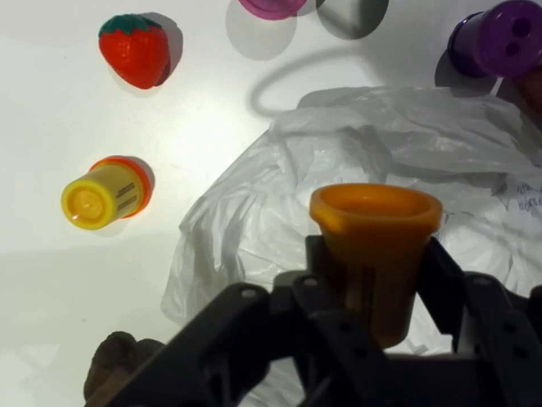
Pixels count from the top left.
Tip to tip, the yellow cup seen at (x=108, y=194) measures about 6.7 centimeters.
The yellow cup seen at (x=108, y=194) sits 28.7 centimeters from the camera.
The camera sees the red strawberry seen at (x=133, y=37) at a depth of 27.0 centimeters.
